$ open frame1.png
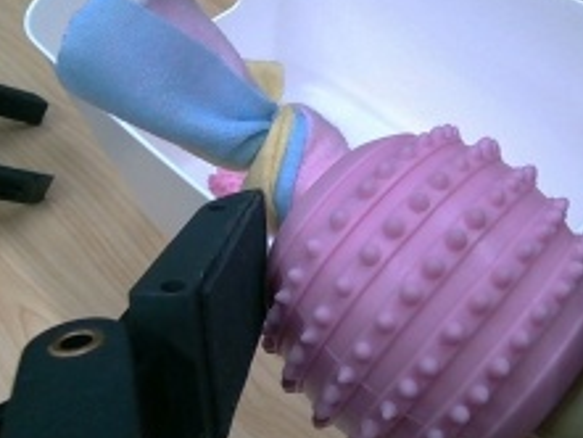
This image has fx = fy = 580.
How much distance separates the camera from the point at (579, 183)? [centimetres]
28.6 centimeters
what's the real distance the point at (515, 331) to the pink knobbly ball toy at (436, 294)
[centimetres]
1.3 centimeters
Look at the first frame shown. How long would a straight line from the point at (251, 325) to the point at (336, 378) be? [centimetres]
1.6 centimeters
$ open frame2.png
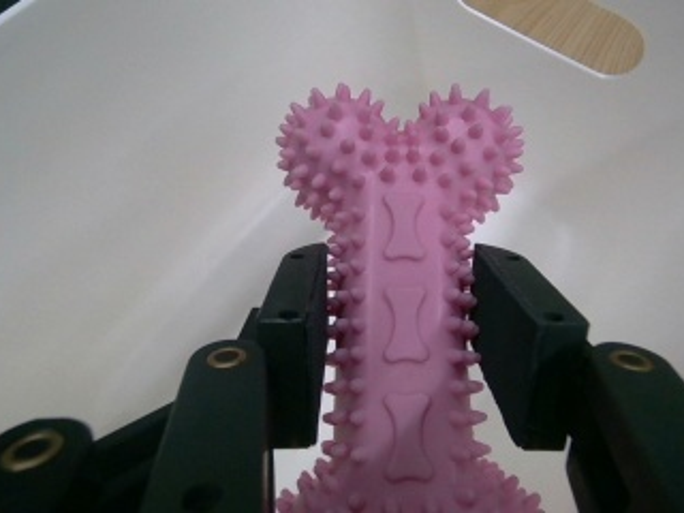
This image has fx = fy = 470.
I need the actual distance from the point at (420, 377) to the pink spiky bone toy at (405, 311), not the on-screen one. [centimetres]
1.1 centimeters
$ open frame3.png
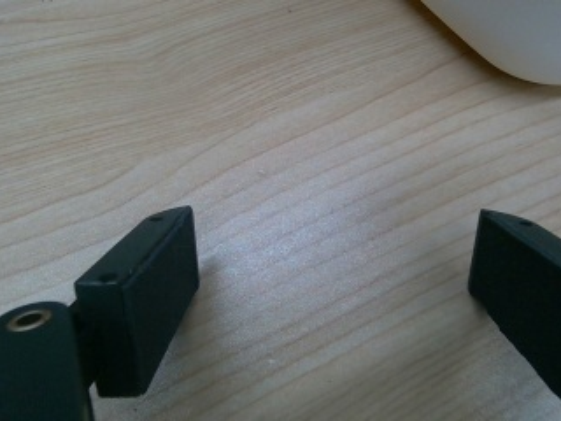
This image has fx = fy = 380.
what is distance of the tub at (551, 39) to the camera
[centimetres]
11.4 centimeters
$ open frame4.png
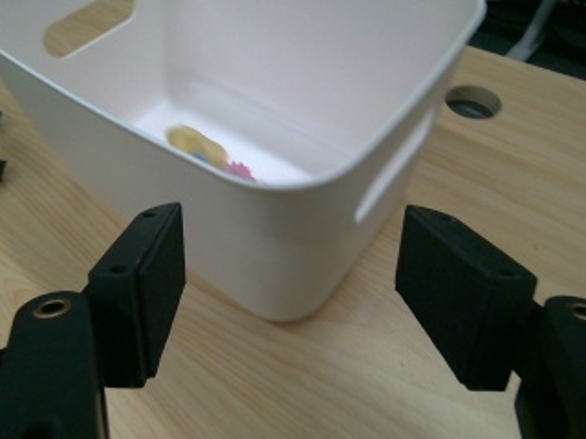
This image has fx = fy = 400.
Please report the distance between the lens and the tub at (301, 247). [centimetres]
16.8 centimeters
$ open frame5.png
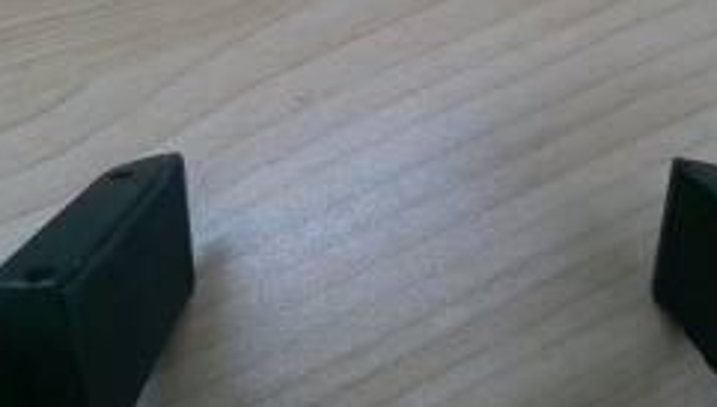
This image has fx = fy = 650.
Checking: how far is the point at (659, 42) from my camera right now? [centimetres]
12.6 centimeters
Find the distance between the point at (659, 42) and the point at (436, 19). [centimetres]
4.5 centimeters
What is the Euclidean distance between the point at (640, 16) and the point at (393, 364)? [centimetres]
8.7 centimeters
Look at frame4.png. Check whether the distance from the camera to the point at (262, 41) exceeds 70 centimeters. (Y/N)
N
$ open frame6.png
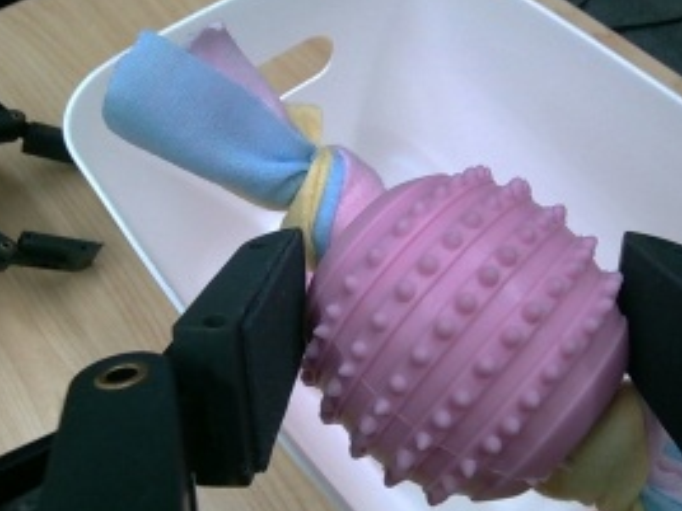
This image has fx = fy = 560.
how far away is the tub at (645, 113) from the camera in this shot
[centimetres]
20.8 centimeters
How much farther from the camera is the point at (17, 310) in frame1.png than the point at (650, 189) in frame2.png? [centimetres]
17.7 centimeters
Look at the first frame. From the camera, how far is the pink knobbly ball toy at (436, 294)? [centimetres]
8.0 centimeters
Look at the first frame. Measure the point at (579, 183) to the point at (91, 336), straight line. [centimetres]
28.0 centimeters
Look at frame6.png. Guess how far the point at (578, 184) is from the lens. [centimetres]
26.1 centimeters
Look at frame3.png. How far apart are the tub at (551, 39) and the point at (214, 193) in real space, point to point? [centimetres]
11.5 centimeters
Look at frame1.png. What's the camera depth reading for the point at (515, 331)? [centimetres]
7.8 centimeters
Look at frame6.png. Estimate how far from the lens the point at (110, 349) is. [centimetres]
32.7 centimeters
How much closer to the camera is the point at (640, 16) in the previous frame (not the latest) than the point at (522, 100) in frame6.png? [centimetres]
13.1 centimeters
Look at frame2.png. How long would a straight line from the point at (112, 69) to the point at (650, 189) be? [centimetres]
20.7 centimeters
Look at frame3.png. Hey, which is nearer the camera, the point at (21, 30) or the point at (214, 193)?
the point at (214, 193)
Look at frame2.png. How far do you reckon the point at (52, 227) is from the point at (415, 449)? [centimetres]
15.1 centimeters
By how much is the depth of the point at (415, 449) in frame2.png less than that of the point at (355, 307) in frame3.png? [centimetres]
2.8 centimeters
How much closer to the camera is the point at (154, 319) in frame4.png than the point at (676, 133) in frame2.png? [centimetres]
9.7 centimeters
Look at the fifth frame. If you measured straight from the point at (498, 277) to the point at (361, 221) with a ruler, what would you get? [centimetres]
2.4 centimeters
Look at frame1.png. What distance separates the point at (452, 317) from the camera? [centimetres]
7.9 centimeters
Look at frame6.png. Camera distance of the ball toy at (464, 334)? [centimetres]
8.1 centimeters
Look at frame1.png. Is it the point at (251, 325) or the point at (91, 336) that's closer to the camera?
the point at (91, 336)
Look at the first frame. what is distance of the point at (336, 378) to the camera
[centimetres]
8.6 centimeters
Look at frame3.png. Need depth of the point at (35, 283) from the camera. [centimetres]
10.7 centimeters
